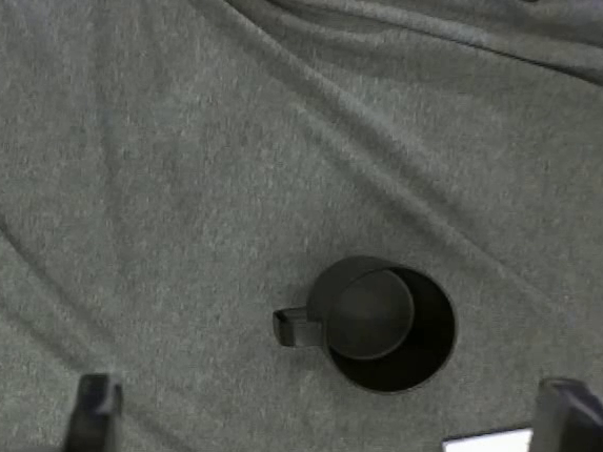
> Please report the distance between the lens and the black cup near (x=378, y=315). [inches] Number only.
22.3
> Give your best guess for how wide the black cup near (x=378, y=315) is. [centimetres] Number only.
10.7
